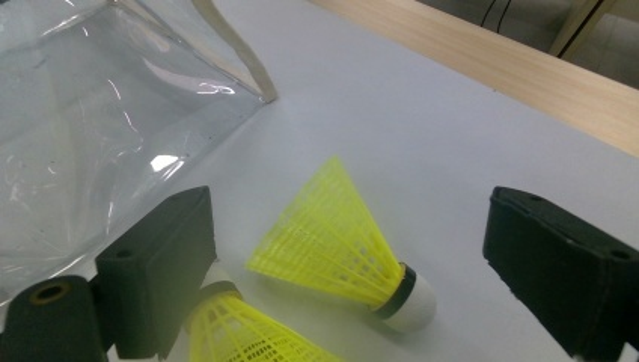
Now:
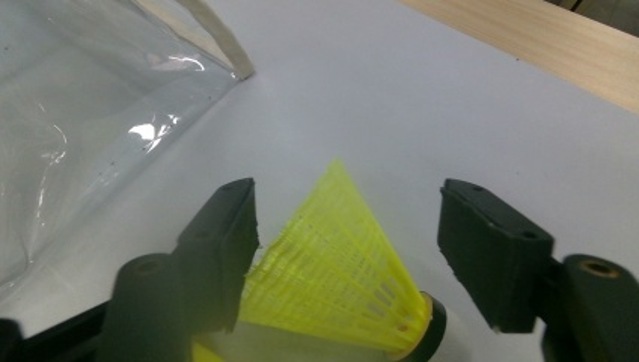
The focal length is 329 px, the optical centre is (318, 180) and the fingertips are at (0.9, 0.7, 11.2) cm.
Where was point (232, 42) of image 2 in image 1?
[263, 73]
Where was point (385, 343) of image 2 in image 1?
[368, 295]
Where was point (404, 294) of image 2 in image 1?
[389, 263]
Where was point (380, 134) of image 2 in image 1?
[381, 147]
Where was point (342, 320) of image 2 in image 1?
[335, 274]
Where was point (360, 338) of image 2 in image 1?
[349, 290]
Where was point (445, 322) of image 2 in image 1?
[414, 281]
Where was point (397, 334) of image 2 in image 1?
[379, 289]
